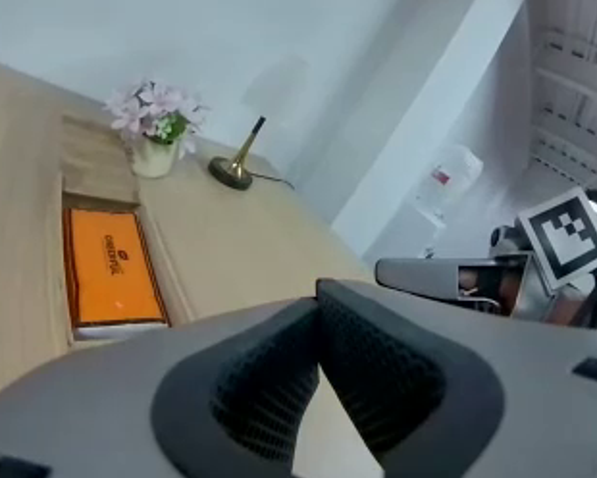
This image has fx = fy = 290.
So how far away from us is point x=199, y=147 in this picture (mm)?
Roughly 855 millimetres from the viewpoint.

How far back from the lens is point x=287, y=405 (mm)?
Point x=287, y=405 sits about 103 millimetres away.

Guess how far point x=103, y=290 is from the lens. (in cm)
I'd say 24.8 centimetres.

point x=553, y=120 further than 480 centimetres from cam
No

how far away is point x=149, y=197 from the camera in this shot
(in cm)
The depth is 52.0 centimetres.

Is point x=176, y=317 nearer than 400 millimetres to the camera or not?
Yes

